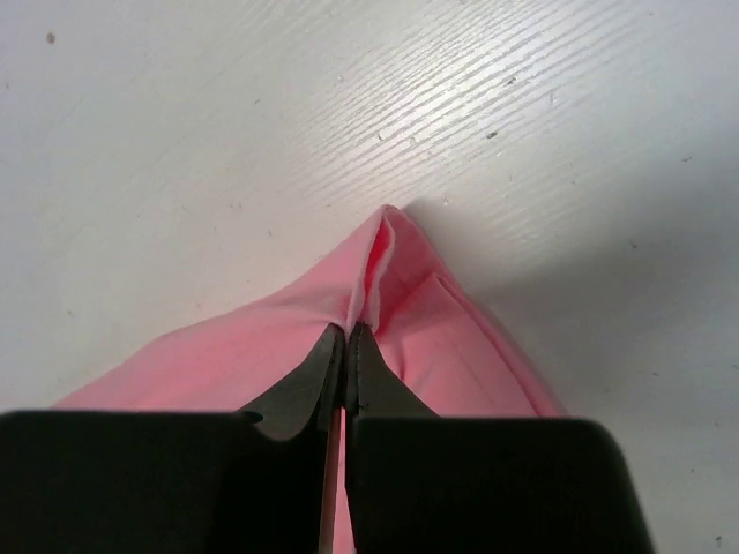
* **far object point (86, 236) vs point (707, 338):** point (86, 236)
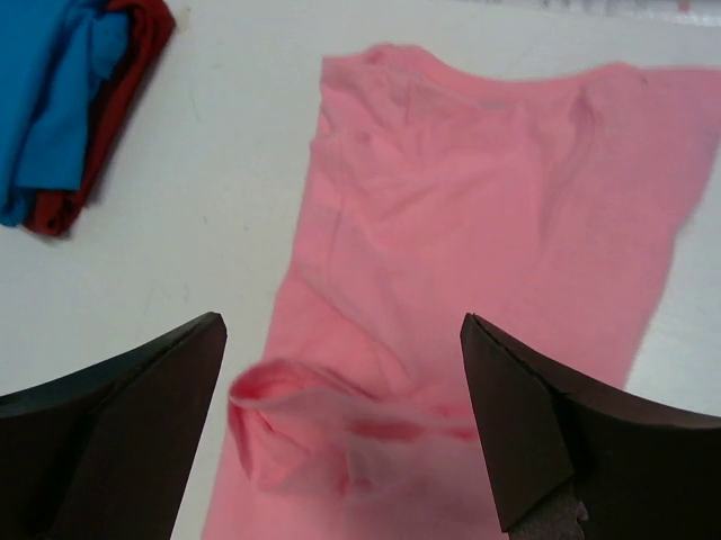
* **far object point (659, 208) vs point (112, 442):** point (659, 208)
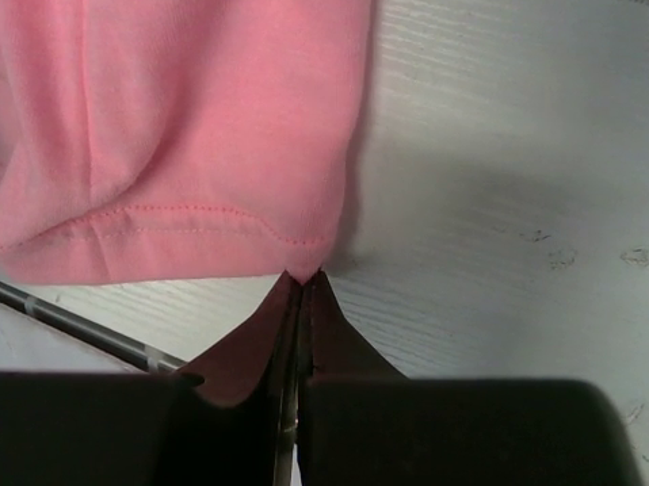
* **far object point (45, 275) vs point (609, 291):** point (45, 275)
